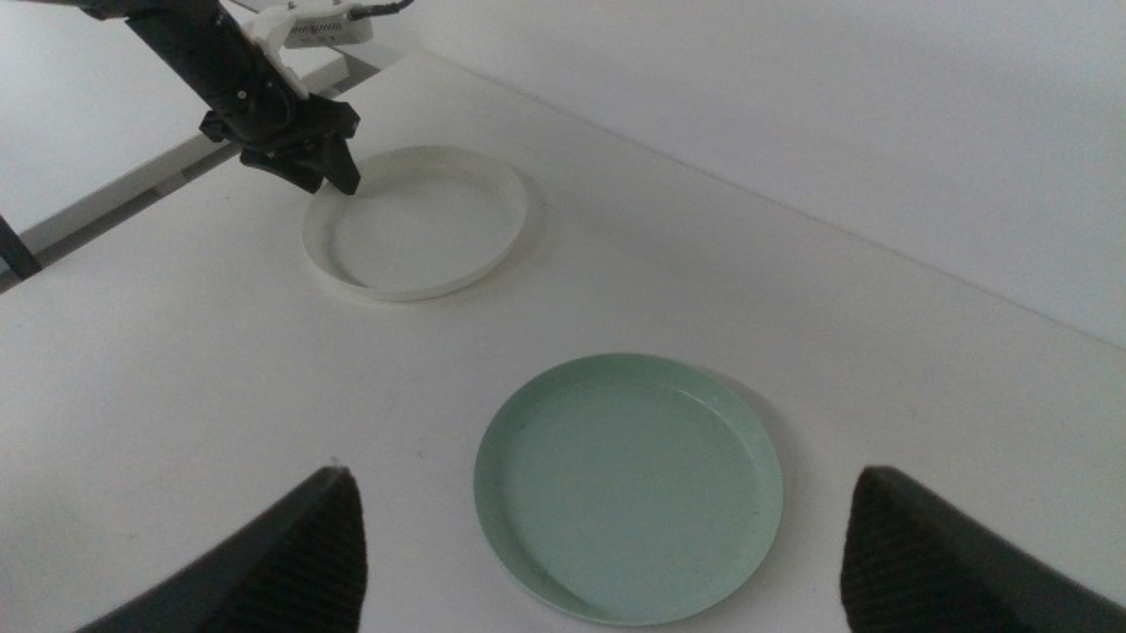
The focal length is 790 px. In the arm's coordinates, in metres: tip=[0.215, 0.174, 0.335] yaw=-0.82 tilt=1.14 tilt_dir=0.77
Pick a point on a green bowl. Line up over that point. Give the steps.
Green bowl: pixel (628, 484)
Going straight down, the gripper lands: below the image
Offset right in the image ≈ 0.020 m
Offset up in the image ≈ 0.218 m
Image right, in the arm's axes = (cos(yaw), sin(yaw)) = (cos(-0.82), sin(-0.82)) = (0.682, -0.731)
Image up, in the arm's axes = (-sin(yaw), cos(yaw)) = (0.731, 0.682)
Move = offset right * image right + offset up * image up = 0.020 * (0.682, -0.731) + 0.218 * (0.731, 0.682) = (0.173, 0.134) m
Goal = tip + move = (0.215, 0.174) + (0.173, 0.134) = (0.388, 0.308) m
Length of the move = sqrt(0.173^2 + 0.134^2) = 0.219 m
Lined up before the move (within 0.02 m)? 0.219 >= 0.02, so no
